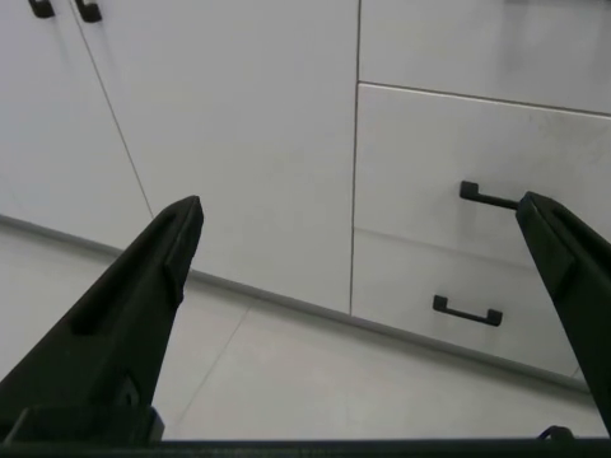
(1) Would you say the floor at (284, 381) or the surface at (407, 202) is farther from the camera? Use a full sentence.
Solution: Comparing the floor at (284, 381) with the surface at (407, 202), the object at greater depth is the floor at (284, 381).
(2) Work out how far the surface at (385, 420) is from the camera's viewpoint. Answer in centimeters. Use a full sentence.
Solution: The distance between the lens and the surface at (385, 420) is 69.1 cm.
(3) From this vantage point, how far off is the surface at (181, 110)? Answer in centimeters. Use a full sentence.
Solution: The depth at the surface at (181, 110) is 61.0 cm.
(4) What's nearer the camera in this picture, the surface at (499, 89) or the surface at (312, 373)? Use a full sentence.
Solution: Measured from the camera, the closer of the surface at (499, 89) and the surface at (312, 373) is the surface at (499, 89).
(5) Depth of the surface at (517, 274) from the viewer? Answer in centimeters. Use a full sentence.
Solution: The distance between the lens and the surface at (517, 274) is 53.9 cm.
